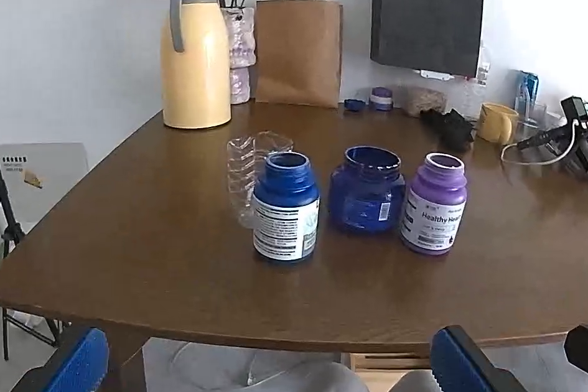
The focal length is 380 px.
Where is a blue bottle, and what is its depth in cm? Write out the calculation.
Position in the image: (285, 211)
Opposite edges: (278, 262), (287, 150)
Size in the image = √((287 − 278)² + (262 − 150)²) = 112 px
Physical size ≈ 10.4 cm
Depth = focal length × physical size / size in the image = 380 × 10.4 / 112 = 35.3 cm
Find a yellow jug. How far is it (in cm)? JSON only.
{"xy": [195, 63], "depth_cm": 65.0}
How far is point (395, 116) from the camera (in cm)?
85.9
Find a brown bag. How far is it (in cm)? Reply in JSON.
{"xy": [299, 54], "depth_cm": 84.6}
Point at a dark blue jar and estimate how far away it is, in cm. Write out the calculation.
Position in the image: (366, 192)
Opposite edges: (329, 190), (405, 190)
Size in the image = 405 − 329 = 76 px
Physical size ≈ 8.1 cm
Depth = focal length × physical size / size in the image = 380 × 8.1 / 76 = 40.5 cm
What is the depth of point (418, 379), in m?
0.487
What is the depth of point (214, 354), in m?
1.117
